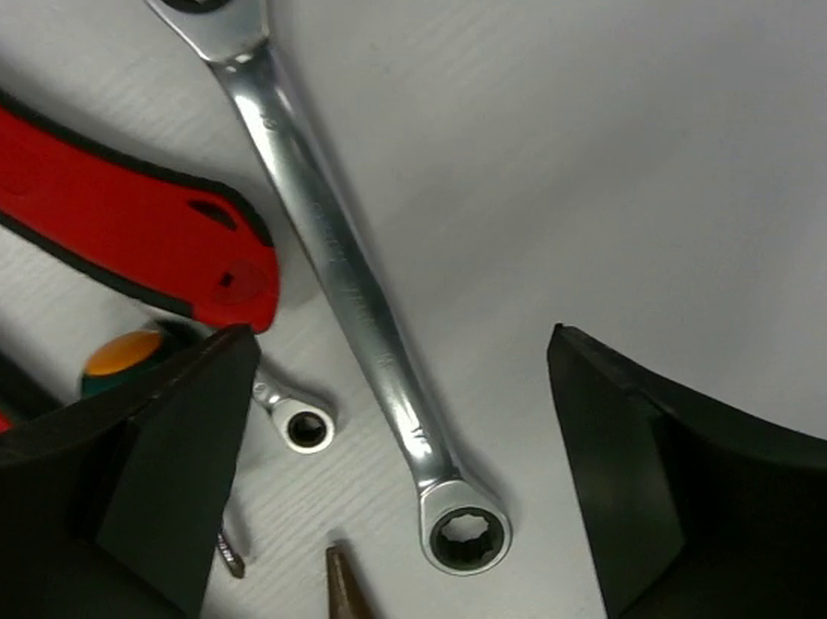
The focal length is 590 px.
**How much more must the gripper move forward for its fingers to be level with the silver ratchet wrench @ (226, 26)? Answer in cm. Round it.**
7

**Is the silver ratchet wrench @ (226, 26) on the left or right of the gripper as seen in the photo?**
left

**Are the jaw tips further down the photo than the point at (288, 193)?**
yes

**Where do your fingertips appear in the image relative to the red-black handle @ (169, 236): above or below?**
below

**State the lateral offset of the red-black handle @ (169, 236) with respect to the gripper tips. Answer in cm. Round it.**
6 left

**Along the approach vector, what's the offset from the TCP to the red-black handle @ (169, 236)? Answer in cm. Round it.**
3

